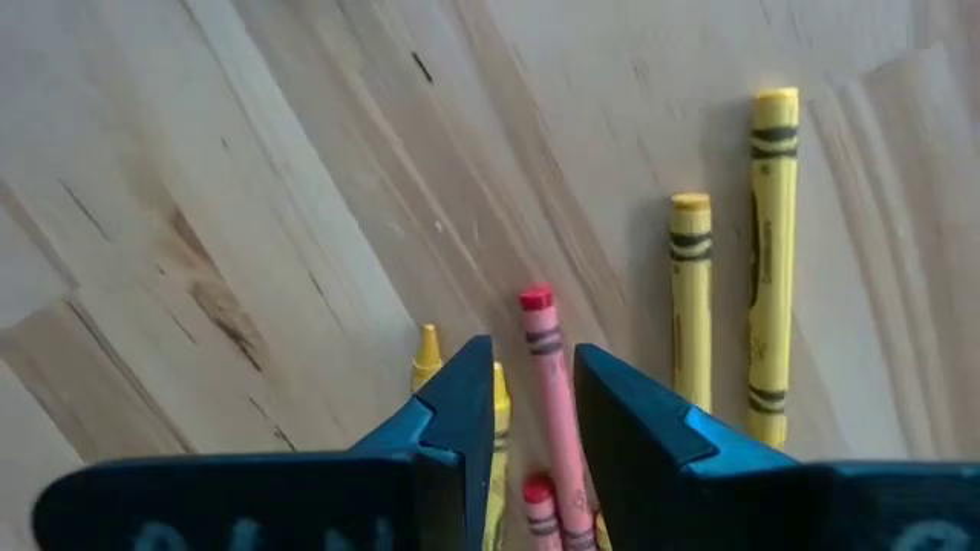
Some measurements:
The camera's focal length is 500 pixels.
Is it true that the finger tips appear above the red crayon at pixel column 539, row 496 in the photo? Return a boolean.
True
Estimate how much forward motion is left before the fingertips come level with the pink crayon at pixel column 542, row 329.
0.019 metres
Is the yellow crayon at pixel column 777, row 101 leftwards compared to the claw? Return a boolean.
False
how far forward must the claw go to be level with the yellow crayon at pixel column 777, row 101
0.016 metres
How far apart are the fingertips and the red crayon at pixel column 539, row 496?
0.057 metres
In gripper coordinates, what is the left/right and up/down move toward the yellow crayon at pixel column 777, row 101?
0.049 metres right and 0.054 metres up
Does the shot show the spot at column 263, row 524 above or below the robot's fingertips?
Below
